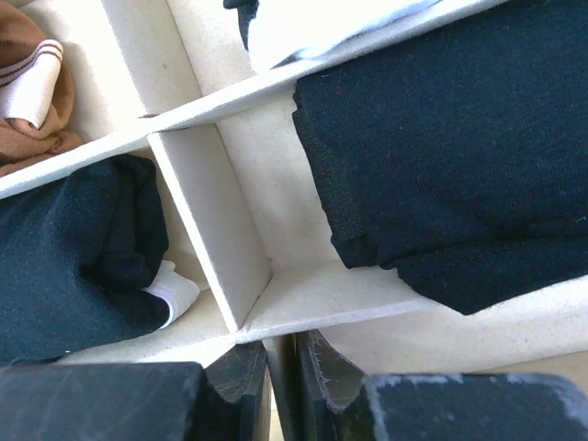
For this image, determine the depth of the spot at [443, 178].
a) 4 inches b) 2 inches
a

Is the spot at [22, 301] more than 3.3 inches from where the picture was taken?
a) No b) Yes
b

What distance separates the spot at [323, 228] from the camera?
a) 11 inches b) 5 inches c) 16 inches d) 8 inches
b

Is the spot at [271, 35] or the spot at [487, 343] the nearer one?
a) the spot at [487, 343] b) the spot at [271, 35]
b

